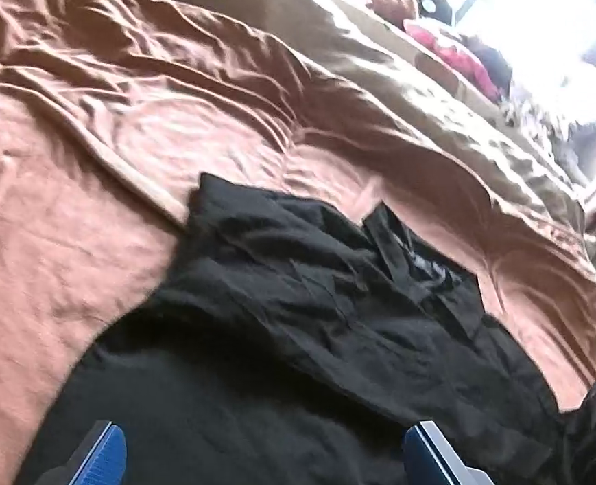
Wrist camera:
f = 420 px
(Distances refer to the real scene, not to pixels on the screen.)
Straight-line distance, the spot at (x=17, y=31) to the spot at (x=538, y=32): 85.5in.
The spot at (x=514, y=459) appears at a camera distance of 12.3in.
Measured from the camera, the spot at (x=17, y=31) is 16.2in away.
From the camera's viewpoint, the closer of the spot at (x=461, y=289) and the spot at (x=208, y=312) is the spot at (x=208, y=312).
The spot at (x=350, y=87) has a depth from the camera of 27.2in.
